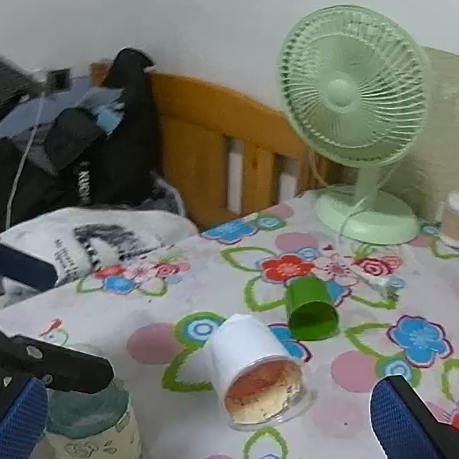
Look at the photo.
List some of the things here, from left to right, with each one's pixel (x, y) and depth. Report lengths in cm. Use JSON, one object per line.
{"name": "wooden headboard", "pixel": [199, 119], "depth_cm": 99.1}
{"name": "white cup", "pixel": [256, 382], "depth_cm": 36.7}
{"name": "green cup", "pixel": [312, 315], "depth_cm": 44.8}
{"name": "green electric fan", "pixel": [356, 87], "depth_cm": 45.8}

